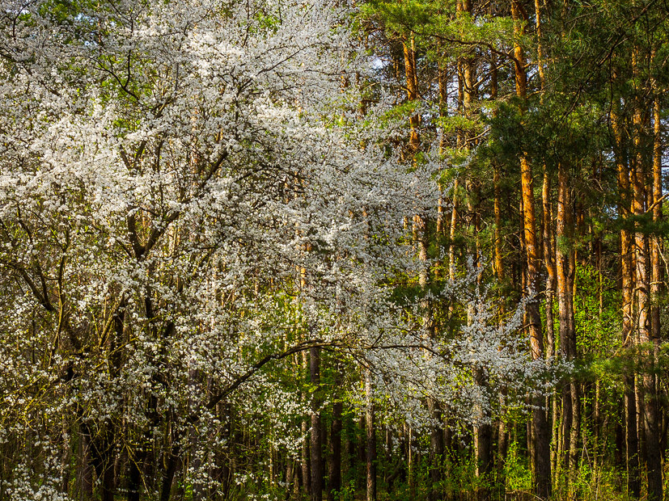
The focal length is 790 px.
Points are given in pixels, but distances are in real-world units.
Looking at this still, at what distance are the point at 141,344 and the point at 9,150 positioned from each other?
2406 mm

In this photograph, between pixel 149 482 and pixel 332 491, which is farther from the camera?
pixel 332 491

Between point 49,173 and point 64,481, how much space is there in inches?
144

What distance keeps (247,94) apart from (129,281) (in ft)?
8.33

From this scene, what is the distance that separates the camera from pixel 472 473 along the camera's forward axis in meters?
13.7

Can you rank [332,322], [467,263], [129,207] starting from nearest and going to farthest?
[129,207] → [332,322] → [467,263]

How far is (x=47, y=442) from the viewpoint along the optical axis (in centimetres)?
809

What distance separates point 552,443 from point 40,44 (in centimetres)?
1220

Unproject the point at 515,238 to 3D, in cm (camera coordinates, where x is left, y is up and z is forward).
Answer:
(-421, 27, 1777)

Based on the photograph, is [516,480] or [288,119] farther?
[516,480]

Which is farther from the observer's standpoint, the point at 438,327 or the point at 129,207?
the point at 438,327

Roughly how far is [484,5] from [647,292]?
7.20 metres

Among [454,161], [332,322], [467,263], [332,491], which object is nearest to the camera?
[332,322]

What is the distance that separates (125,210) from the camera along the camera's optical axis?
847cm

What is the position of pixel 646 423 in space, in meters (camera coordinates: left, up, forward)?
(-5.64, -3.14, 13.42)

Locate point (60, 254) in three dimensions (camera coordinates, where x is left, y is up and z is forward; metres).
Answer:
(2.65, -0.06, 8.51)

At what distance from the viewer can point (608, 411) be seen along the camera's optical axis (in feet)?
69.7

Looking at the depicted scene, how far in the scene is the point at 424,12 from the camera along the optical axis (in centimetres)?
1400

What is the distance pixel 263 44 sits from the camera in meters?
9.07

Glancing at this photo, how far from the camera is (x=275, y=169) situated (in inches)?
378

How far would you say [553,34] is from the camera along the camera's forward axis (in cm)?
1247

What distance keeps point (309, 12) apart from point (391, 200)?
256 cm

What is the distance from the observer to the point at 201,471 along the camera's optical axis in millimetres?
8286
